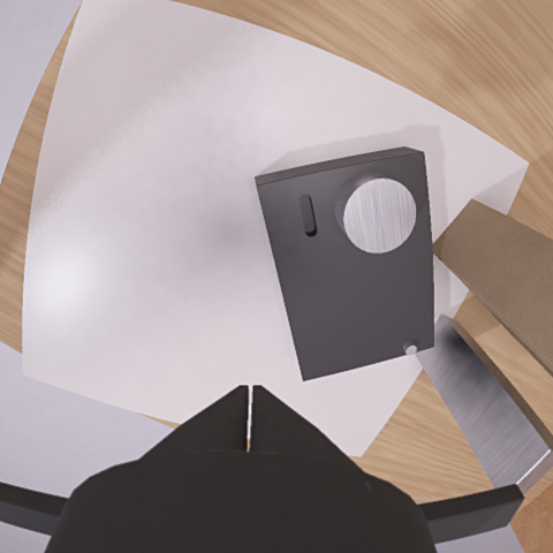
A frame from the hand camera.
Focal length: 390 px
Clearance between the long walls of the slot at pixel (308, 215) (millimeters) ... 9 mm
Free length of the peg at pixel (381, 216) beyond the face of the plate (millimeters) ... 27 mm
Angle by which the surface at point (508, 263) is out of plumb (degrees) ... 0°
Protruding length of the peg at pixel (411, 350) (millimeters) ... 7 mm
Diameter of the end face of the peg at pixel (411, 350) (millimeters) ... 10 mm
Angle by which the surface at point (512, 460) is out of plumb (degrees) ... 0°
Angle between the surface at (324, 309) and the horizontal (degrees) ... 0°
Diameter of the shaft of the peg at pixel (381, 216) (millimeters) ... 50 mm
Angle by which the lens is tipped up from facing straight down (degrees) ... 25°
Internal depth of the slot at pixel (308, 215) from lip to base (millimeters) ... 11 mm
